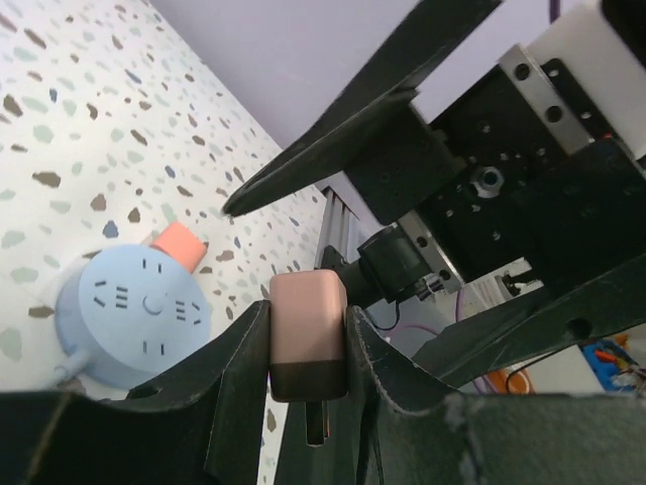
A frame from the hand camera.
Q1. At what distance from the camera does the metal prong seen at 315,418 appear? I need it in centimeters.
A1. I'd estimate 13.8 cm.

Q2. Roughly how far is the pink plug adapter seen at 308,338 from the small salmon block seen at 180,246 in the actual scene? I need it in centimeters.
A2. Estimated: 23.2 cm.

Q3. Estimate how far from the lens the spot at 354,105 is. I need it in centimeters.
A3. The spot at 354,105 sits about 14.5 cm away.

Q4. what's the real distance the metal prong seen at 315,418 to the spot at 354,105
I need it in centimeters.
A4. I get 11.4 cm.

Q5. i need the depth for the small salmon block seen at 180,246
I need it in centimeters.
A5. 33.1 cm or so.

Q6. What depth does the camera see the spot at 334,266 at? I need it in centimeters.
A6. Somewhere near 58.6 cm.

Q7. What is the depth value of the pink plug adapter seen at 308,338? I need it in centimeters.
A7. 13.4 cm, roughly.

